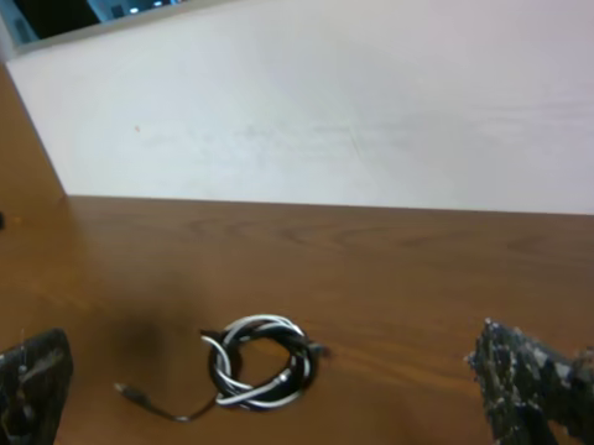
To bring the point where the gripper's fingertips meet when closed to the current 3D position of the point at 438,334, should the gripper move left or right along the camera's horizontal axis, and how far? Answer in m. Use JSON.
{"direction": "right", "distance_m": 0.154}

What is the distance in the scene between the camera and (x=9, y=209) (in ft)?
2.95

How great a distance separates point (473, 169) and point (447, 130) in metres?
0.07

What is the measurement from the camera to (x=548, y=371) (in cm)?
7.4

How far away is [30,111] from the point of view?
0.91 metres

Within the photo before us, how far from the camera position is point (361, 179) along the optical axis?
0.68m

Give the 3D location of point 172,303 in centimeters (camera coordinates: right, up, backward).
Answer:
(-17.4, -11.3, -54.8)

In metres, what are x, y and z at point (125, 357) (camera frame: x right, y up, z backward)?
(-0.207, -0.164, -0.470)

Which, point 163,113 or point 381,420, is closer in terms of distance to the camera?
point 381,420

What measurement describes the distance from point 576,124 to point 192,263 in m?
0.56

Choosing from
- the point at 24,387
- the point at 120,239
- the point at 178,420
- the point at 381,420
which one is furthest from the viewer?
the point at 120,239

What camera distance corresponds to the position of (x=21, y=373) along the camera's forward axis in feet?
0.23

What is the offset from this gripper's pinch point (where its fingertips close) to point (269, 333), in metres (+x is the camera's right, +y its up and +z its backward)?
(-0.025, -0.091, -0.360)

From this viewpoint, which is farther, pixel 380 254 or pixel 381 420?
pixel 380 254

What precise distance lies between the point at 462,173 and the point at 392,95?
15.3cm

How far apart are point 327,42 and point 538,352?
58.7 centimetres

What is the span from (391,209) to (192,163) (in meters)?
0.40

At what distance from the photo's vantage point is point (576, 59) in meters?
0.49

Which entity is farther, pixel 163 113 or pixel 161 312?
pixel 163 113

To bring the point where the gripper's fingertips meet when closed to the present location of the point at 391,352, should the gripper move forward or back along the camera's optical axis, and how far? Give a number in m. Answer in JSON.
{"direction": "forward", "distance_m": 0.324}

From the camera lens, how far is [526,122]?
1.786ft

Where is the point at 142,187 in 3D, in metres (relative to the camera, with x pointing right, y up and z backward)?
(-0.353, 0.081, -0.894)

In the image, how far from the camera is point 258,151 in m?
0.73

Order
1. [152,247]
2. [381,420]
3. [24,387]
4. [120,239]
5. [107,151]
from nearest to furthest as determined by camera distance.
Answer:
[24,387] < [381,420] < [152,247] < [120,239] < [107,151]

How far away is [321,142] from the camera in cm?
67.0

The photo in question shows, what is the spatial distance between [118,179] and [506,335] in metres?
0.96

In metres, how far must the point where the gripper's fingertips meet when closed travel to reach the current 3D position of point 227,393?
0.32
